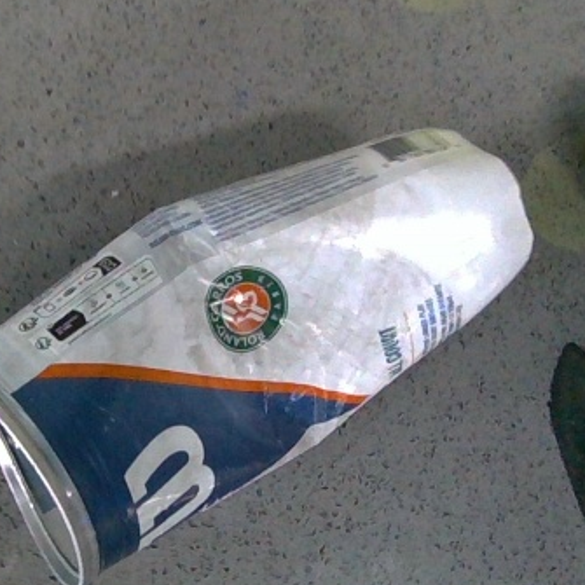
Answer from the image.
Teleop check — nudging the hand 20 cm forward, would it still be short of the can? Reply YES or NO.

NO.

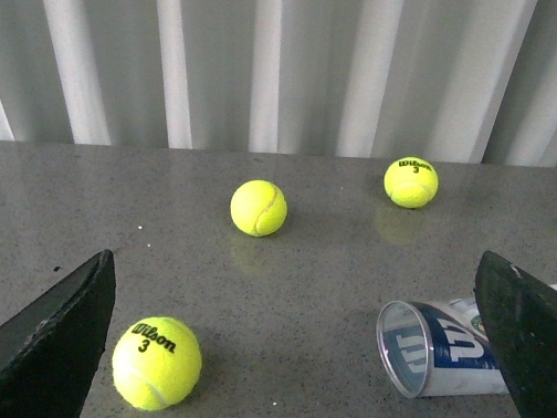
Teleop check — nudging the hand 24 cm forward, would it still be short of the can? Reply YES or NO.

NO.

